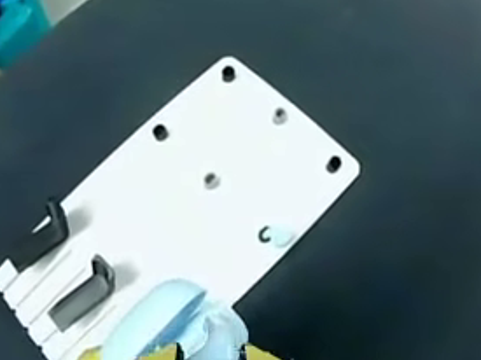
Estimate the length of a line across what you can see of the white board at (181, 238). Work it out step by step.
Physical span: about 15.9 cm
Endpoints: (105, 159), (238, 298)
Span in pixels = sqrt((238 - 105)^2 + (298 - 159)^2) = 192 px
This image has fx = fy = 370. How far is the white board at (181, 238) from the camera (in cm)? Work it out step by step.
Distance from the camera = focal length * physical span / span in pixels = 370 * 15.9 / 192 = 30.6 cm
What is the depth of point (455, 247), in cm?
27.4
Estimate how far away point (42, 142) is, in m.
0.323
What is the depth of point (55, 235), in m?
0.274
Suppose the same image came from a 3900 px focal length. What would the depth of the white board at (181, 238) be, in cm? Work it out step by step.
Distance from the camera = focal length * physical span / span in pixels = 3900 * 15.9 / 192 = 323.0 cm
